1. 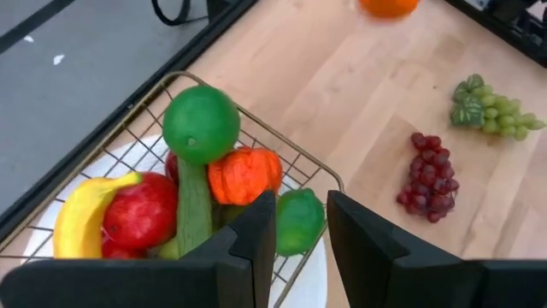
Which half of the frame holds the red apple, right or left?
left
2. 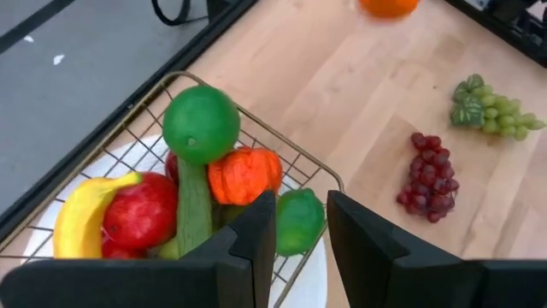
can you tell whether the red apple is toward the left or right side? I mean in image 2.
left
